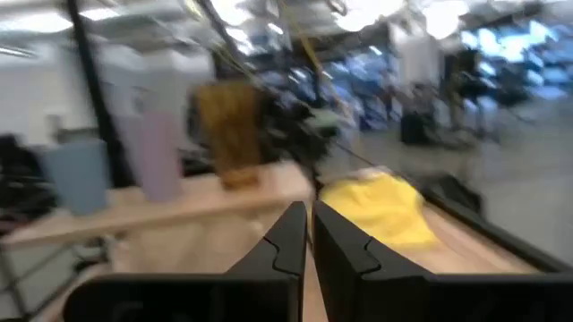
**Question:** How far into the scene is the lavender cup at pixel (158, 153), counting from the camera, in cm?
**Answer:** 41.0cm

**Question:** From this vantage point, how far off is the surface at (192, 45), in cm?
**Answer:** 445.2cm

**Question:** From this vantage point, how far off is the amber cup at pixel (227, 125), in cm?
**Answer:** 41.2cm

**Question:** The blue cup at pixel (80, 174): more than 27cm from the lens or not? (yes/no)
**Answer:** yes

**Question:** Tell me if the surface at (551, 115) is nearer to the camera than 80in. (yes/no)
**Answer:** no

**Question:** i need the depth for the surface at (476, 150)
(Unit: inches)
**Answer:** 157.9in

